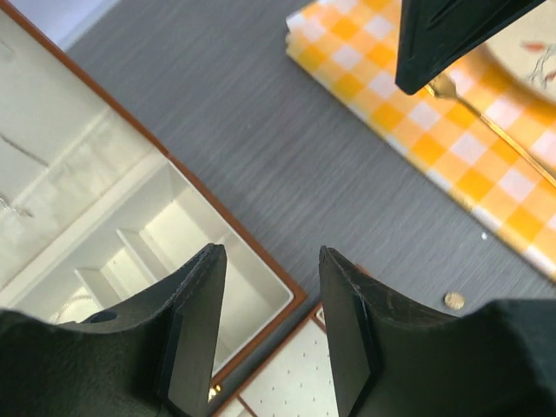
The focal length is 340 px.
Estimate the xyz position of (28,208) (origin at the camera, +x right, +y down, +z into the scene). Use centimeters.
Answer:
(-20.1, -0.2, 27.0)

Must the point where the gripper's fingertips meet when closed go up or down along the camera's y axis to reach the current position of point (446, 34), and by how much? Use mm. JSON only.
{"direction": "up", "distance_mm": 106}

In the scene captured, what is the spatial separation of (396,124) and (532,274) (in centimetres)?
17.9

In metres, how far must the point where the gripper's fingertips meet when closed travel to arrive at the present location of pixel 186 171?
0.18

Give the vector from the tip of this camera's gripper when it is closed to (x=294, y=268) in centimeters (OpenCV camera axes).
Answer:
(1.8, 3.6, 17.5)

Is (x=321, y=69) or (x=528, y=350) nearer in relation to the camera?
(x=528, y=350)

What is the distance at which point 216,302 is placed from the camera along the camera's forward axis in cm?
12.9

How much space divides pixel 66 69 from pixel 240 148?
0.561ft

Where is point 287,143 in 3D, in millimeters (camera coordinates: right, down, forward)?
(9, -69, 356)

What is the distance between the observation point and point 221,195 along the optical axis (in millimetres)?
354

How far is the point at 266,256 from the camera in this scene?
0.906 ft

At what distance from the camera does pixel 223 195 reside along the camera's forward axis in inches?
13.89

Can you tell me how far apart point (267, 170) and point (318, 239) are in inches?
3.48

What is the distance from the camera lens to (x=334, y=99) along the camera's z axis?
359 millimetres

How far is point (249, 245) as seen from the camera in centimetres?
27.5

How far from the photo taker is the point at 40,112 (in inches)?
9.35

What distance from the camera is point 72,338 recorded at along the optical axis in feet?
0.14

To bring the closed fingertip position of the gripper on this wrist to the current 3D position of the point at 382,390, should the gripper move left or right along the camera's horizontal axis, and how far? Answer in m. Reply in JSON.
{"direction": "right", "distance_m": 0.024}

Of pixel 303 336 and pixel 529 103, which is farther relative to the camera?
pixel 529 103

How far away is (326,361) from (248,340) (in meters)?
0.07

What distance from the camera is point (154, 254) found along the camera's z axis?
0.34m

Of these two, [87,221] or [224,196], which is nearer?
[87,221]

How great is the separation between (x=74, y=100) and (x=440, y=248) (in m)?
0.32

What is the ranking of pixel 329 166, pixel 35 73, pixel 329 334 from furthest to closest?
pixel 329 166, pixel 35 73, pixel 329 334

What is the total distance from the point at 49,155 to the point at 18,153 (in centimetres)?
2.0

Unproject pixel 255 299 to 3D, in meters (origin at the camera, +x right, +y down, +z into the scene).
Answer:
(-0.021, 0.083, 0.318)

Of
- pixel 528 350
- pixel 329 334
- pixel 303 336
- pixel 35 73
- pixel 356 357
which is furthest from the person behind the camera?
pixel 303 336
